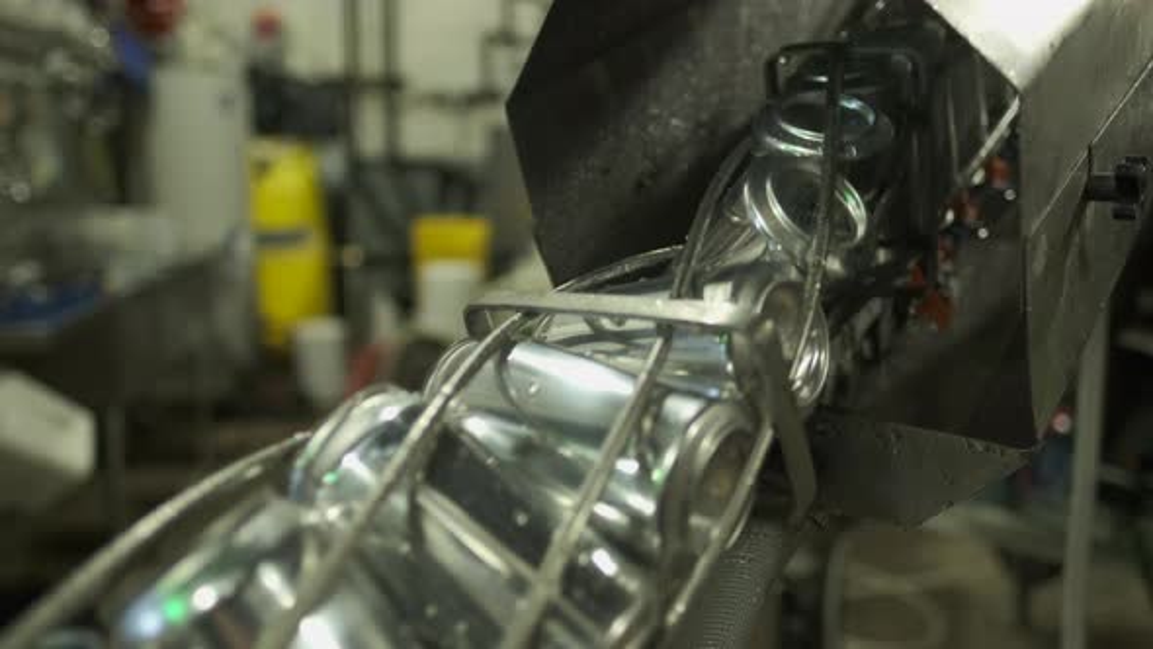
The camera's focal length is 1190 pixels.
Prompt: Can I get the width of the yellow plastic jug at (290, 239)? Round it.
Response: 0.2 metres.

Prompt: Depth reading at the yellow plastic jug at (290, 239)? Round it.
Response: 3.3 metres.

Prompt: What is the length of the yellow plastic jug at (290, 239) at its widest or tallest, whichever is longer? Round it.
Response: 0.6 metres.

